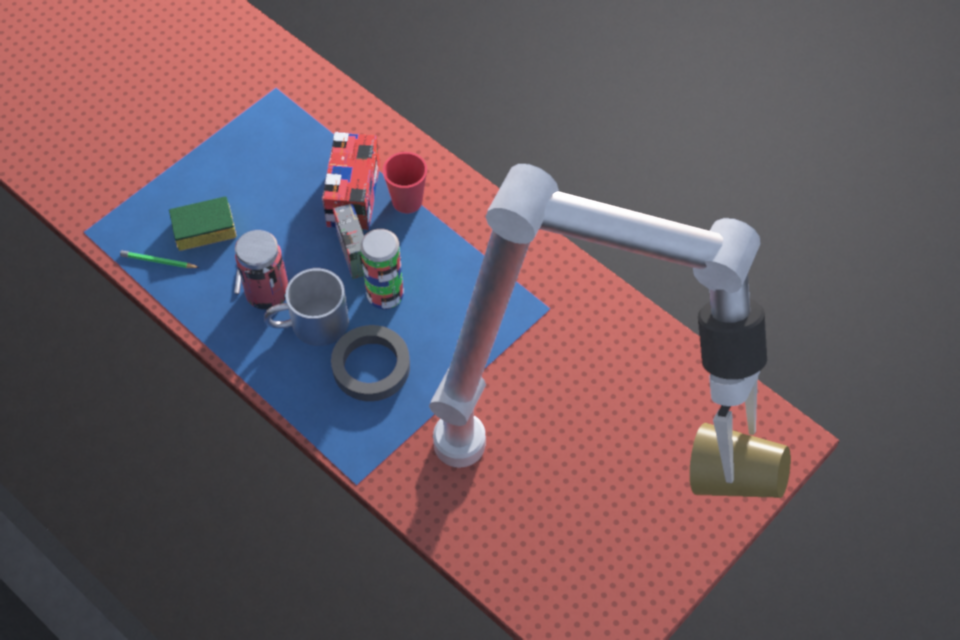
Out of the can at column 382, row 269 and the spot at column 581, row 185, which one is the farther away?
spot at column 581, row 185

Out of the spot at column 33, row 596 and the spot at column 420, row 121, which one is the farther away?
spot at column 420, row 121

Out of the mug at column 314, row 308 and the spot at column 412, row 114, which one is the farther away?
spot at column 412, row 114

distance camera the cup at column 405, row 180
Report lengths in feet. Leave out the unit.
7.1

